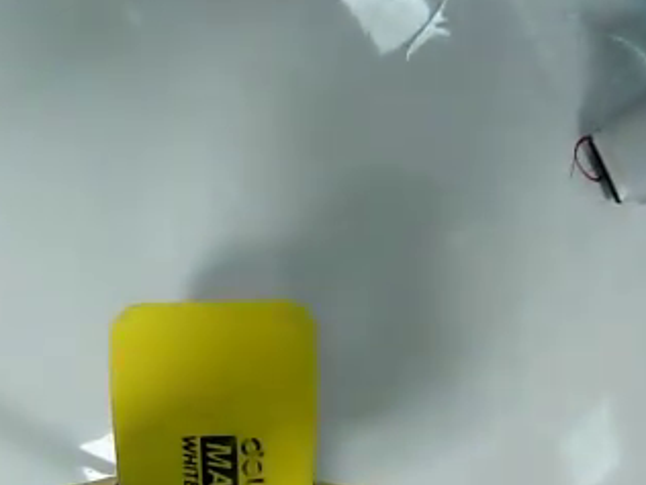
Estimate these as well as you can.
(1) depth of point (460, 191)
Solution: 18.7 centimetres
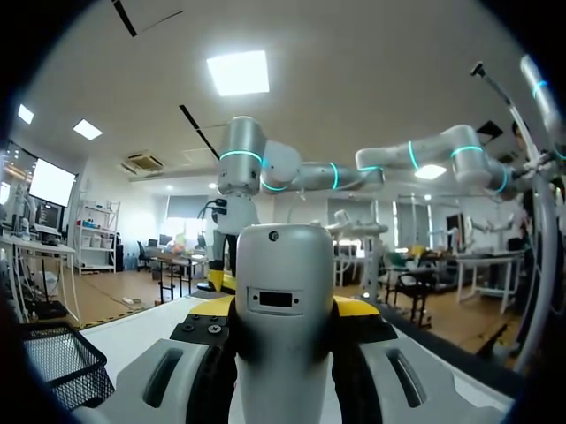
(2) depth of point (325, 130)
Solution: 250.4 centimetres
